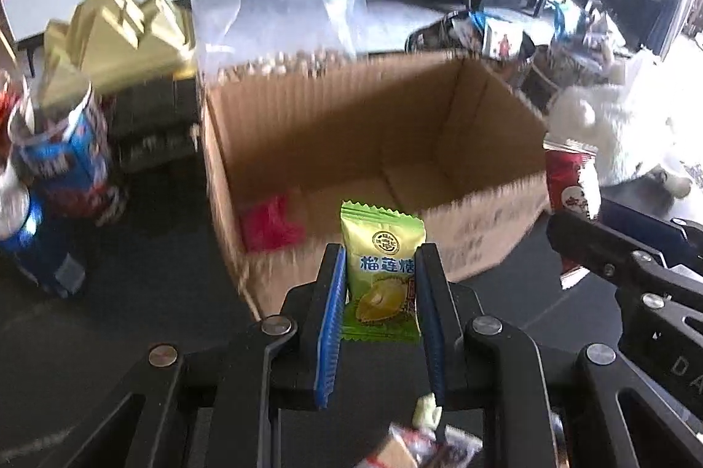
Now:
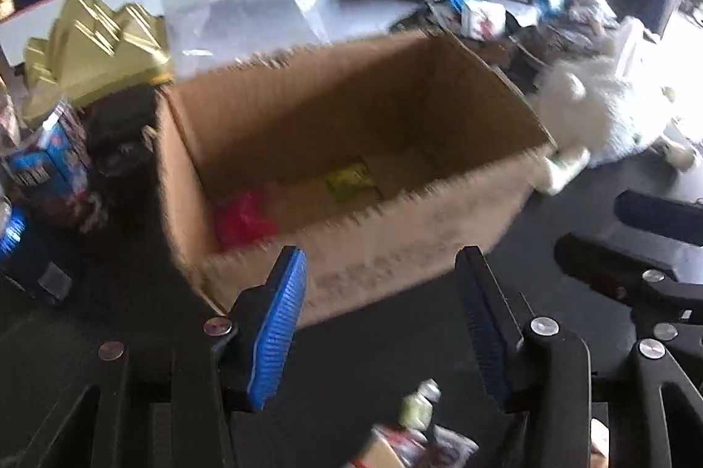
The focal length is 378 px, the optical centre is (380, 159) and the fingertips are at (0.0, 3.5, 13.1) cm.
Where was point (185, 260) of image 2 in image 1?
[233, 258]
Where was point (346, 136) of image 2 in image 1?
[371, 147]
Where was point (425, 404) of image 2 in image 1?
[436, 405]
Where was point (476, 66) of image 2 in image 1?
[499, 89]
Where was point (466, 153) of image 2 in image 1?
[483, 169]
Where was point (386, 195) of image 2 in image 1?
[404, 204]
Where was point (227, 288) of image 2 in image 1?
[271, 287]
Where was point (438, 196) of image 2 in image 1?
[471, 206]
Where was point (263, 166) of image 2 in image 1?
[291, 170]
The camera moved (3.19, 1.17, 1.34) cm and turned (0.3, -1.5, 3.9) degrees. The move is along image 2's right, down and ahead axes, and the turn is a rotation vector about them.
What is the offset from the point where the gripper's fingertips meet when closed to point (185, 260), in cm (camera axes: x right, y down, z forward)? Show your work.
Same point in image 1: (233, 258)
Lens distortion: too large to triangulate
Depth by eye ≈ 16.1 cm
Right of the camera ≈ -9.4 cm
Down from the camera ≈ 4.9 cm
Offset = (right, down, depth) − fingertips = (-9.4, 4.9, 16.1) − (0.0, 3.5, 13.1) = (-9.4, 1.4, 3.0) cm
Between the fingers? no
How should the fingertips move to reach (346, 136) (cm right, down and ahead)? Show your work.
Same point in image 1: (371, 147)
Lens distortion: small
Corrected for the turn = (371, 147) rotated by (-0.3, 1.5, -3.9) degrees = (380, 149)
Disparity in x = 380 − 346 = 34 px
Pixels from centre = 380 − 380 = 0 px
Depth = (focal length × move right − pixels from centre × move ahead) / disparity = (378 × 3.19 − 0 × 1.34) / 34 = (1205.82 − 0) / 34 = 1205.82 / 34 = 35.5 cm
Right of the camera = (x − centre x) × depth / focal length = (346 − 380) × 35.5 / 378 = -3.2 cm
Down from the camera = (y − centre y) × depth / focal length = (136 − 159) × 35.5 / 378 = -2.2 cm
Offset = (right, down, depth) − fingertips = (-3.2, -2.2, 35.5) − (0.0, 3.5, 13.1) = (-3.2, -5.7, 22.4) cm
Between the fingers? no
